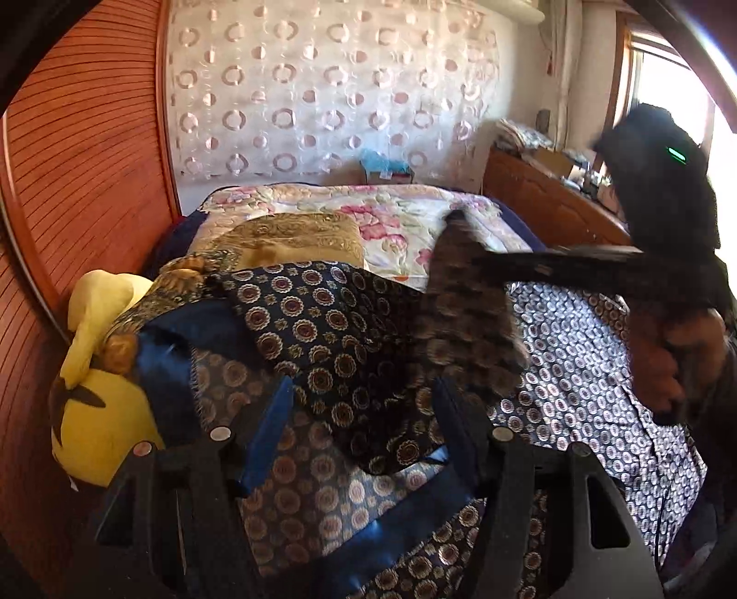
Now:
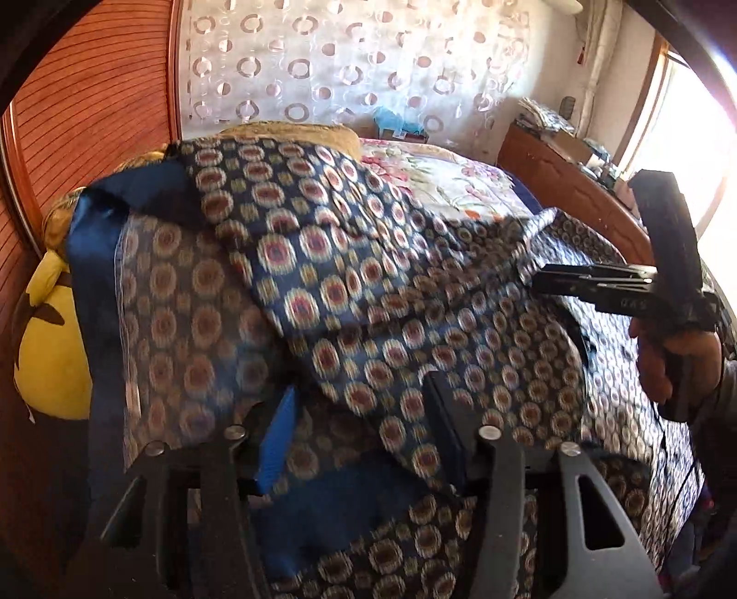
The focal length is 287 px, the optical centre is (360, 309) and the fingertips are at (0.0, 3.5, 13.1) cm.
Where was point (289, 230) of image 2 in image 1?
[325, 359]
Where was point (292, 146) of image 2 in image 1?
[312, 272]
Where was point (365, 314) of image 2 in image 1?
[383, 403]
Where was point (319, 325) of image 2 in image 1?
[354, 421]
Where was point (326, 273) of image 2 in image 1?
[354, 386]
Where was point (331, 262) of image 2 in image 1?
[357, 375]
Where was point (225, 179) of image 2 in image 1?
[269, 317]
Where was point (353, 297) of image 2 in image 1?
[373, 395]
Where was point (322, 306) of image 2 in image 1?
[354, 408]
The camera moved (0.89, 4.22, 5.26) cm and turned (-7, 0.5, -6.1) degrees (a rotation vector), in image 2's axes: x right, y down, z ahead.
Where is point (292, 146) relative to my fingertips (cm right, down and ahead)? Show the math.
Match in image 1: (312, 272)
Lens distortion: too large to triangulate
Estimated depth ≈ 14.0 cm
Right of the camera ≈ -3.9 cm
Down from the camera ≈ -9.2 cm
Offset = (right, down, depth) - fingertips = (-3.9, -9.2, 14.0) - (0.0, 3.5, 13.1) = (-3.9, -12.7, 0.9) cm
Would closing now pinch that exact spot? no
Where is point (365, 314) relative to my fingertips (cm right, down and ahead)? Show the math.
Match in image 1: (383, 403)
Lens distortion: too large to triangulate
Estimated depth ≈ 13.9 cm
Right of the camera = (x - centre x) × depth / focal length = (365 - 360) × 13.9 / 287 = 0.2 cm
Down from the camera = (y - centre y) × depth / focal length = (314 - 309) × 13.9 / 287 = 0.2 cm
Offset = (right, down, depth) - fingertips = (0.2, 0.2, 13.9) - (0.0, 3.5, 13.1) = (0.2, -3.3, 0.8) cm
Would closing now pinch that exact spot? no
